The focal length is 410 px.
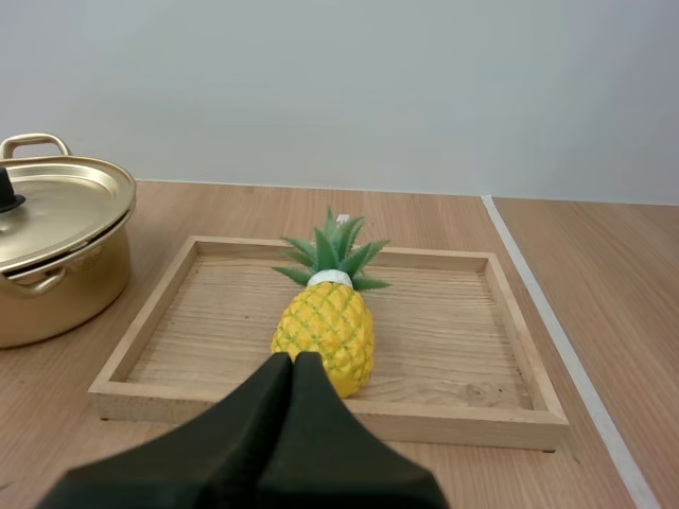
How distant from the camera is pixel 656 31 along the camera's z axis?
1.231 ft

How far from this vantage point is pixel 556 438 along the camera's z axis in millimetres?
221

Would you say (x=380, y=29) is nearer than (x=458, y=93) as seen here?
Yes

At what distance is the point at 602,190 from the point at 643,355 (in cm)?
25.0

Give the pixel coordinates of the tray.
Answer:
(371, 422)

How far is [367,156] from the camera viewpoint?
0.459m

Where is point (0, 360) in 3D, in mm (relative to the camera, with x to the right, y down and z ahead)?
(-224, 67, 267)

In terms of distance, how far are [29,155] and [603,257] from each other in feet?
2.074

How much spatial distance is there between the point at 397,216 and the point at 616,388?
24.5cm

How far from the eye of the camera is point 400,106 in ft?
1.395

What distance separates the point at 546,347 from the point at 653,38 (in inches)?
12.42

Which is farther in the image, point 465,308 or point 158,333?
point 465,308

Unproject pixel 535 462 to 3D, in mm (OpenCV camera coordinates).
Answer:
(106, 112, 223)

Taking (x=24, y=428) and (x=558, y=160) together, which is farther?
(x=558, y=160)

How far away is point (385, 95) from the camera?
1.376 feet

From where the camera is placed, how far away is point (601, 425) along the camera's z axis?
0.242 metres

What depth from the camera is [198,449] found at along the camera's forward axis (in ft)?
0.198

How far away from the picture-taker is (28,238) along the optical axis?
0.255m
